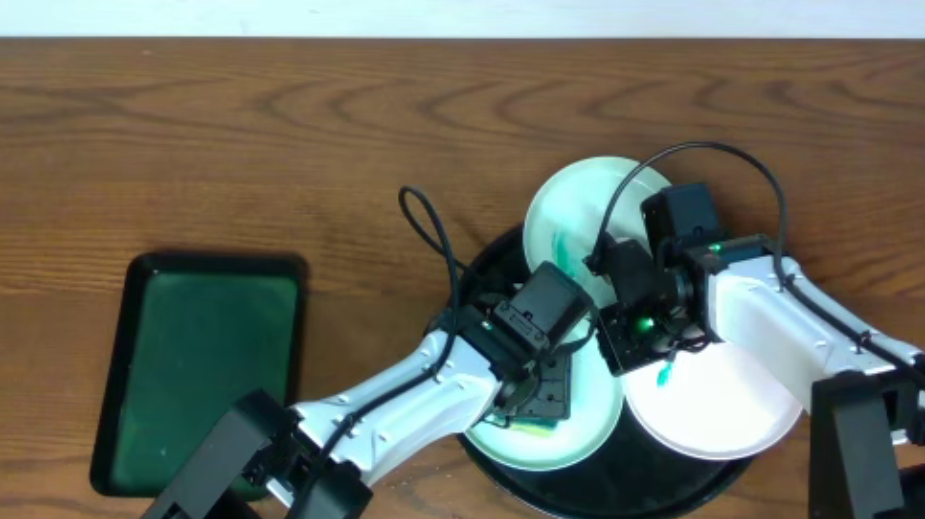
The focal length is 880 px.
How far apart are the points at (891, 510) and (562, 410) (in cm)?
34.4
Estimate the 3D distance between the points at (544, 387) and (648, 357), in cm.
11.2
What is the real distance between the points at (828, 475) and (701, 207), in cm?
31.4
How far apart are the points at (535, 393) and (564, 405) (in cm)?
3.3
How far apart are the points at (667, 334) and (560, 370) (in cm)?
10.3
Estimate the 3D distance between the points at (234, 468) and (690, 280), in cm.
39.2
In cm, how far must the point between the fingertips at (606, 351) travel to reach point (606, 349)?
0.9
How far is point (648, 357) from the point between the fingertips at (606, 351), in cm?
10.4
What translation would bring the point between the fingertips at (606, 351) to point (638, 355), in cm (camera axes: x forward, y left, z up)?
-10.4, -1.2, -0.3
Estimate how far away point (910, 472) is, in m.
0.505
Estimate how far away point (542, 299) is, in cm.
69.2
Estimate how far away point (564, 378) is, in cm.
80.1
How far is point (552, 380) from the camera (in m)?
0.804
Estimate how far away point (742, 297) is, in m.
0.625
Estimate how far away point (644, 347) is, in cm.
83.4
